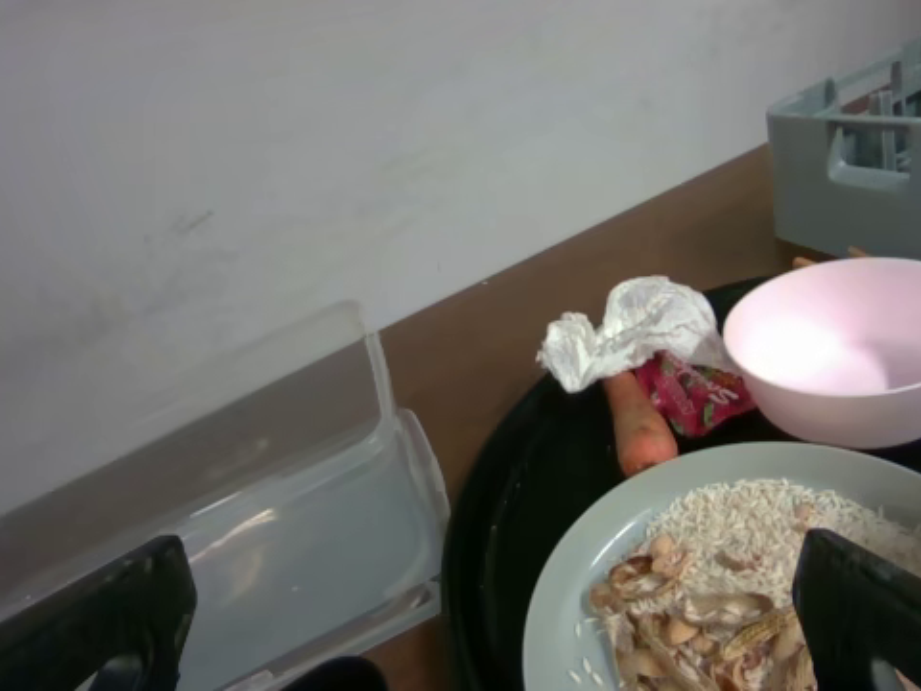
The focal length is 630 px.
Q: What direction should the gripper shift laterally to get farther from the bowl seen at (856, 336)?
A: left
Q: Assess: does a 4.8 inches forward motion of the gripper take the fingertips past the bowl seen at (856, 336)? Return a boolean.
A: false
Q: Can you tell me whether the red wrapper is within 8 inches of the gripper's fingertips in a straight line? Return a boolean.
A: false
